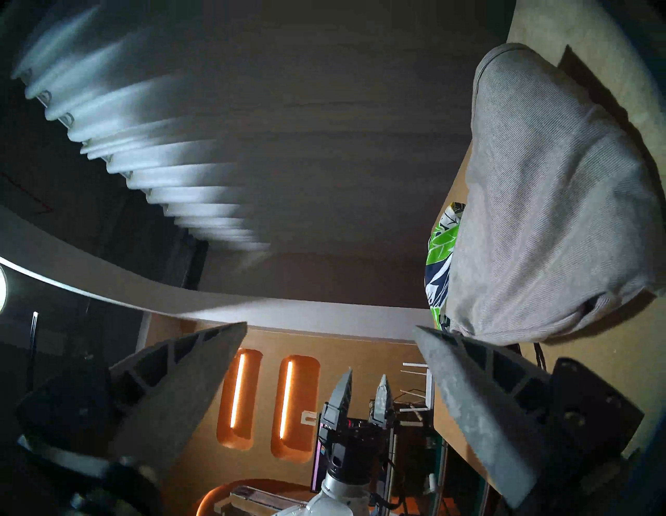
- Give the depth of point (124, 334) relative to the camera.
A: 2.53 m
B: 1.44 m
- A
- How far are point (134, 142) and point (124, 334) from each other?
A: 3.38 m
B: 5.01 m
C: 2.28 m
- C
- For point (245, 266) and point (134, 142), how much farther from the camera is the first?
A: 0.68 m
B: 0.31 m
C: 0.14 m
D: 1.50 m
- D
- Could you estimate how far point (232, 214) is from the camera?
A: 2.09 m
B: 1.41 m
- A
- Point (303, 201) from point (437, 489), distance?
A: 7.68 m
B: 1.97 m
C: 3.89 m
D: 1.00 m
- B
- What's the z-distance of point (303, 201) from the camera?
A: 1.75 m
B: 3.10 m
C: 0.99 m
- A
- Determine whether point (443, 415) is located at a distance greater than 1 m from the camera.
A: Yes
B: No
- B
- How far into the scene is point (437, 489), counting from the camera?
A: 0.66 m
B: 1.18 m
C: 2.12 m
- B
